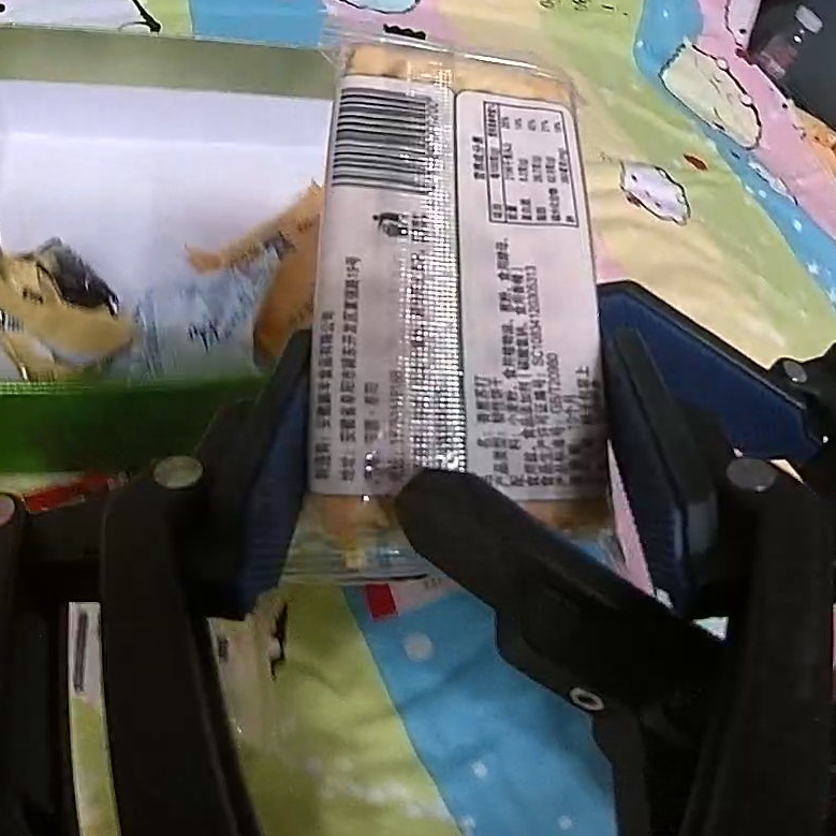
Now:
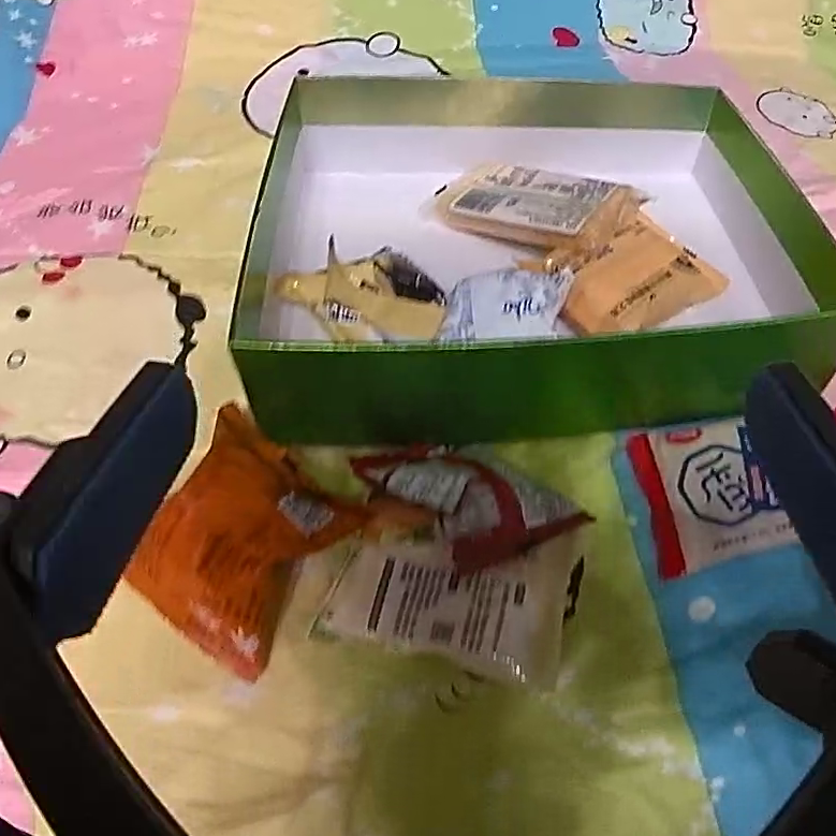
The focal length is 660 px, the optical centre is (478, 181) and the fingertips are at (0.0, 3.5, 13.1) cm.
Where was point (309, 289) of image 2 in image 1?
out of view
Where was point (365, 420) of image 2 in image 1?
[38, 447]
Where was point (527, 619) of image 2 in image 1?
[234, 673]
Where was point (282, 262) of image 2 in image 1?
out of view
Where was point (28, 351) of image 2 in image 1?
out of view
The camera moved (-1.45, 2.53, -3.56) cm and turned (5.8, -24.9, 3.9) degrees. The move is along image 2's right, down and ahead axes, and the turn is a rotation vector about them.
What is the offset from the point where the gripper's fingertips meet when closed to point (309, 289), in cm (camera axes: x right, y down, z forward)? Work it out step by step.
Same point in image 1: out of view, so can't triangulate
Estimated depth ≈ 29.8 cm
Right of the camera ≈ -7.9 cm
Down from the camera ≈ 5.0 cm
From the fingertips = (right, down, depth) - fingertips = (-7.9, 5.0, 29.8) - (0.0, 3.5, 13.1) = (-7.9, 1.5, 16.7) cm
Between the fingers? no
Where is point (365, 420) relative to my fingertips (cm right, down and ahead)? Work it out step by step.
Same point in image 1: (38, 447)
Lens distortion: too large to triangulate
Estimated depth ≈ 24.4 cm
Right of the camera ≈ -4.4 cm
Down from the camera ≈ 9.3 cm
From the fingertips = (right, down, depth) - fingertips = (-4.4, 9.3, 24.4) - (0.0, 3.5, 13.1) = (-4.4, 5.8, 11.3) cm
Between the fingers? no
